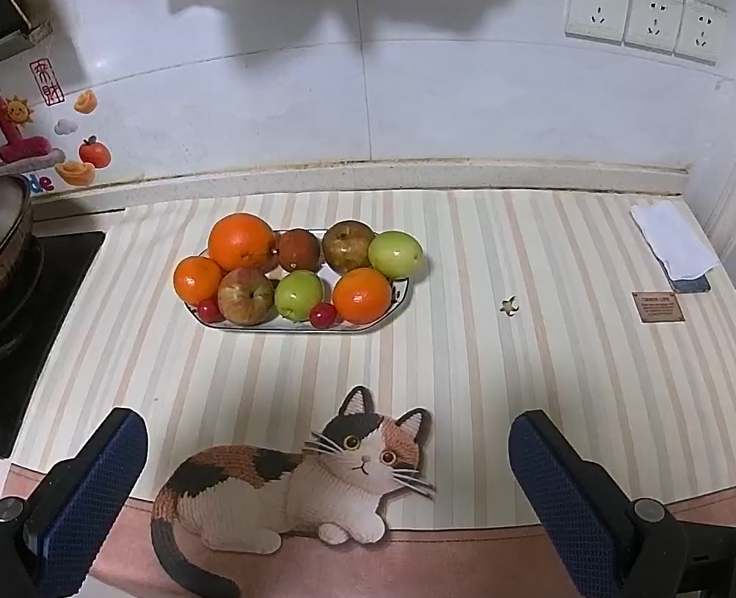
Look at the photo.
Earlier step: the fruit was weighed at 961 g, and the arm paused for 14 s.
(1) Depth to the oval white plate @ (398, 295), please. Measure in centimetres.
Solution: ~51.7 cm
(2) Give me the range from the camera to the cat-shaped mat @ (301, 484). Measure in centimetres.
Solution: ~40.9 cm
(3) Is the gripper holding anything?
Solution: No, the gripper is open and empty.
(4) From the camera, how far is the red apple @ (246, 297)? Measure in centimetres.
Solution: ~47.9 cm
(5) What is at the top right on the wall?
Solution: White electrical sockets
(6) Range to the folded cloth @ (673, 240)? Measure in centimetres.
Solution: ~55.3 cm
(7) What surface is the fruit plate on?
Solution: A counter with a striped cover
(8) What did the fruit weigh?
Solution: 961 g
